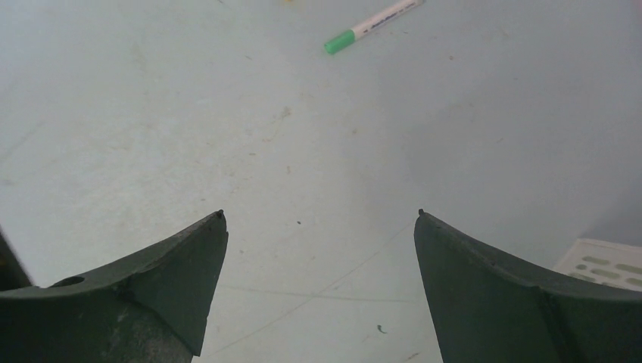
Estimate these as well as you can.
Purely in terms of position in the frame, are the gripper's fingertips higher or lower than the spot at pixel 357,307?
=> In the frame, the gripper's fingertips appear higher than the spot at pixel 357,307.
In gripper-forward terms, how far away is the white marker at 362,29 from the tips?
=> Looks like 0.244 meters.
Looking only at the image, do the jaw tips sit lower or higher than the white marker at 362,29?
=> The jaw tips are lower in the image.
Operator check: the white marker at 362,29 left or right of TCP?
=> Right, that's it.
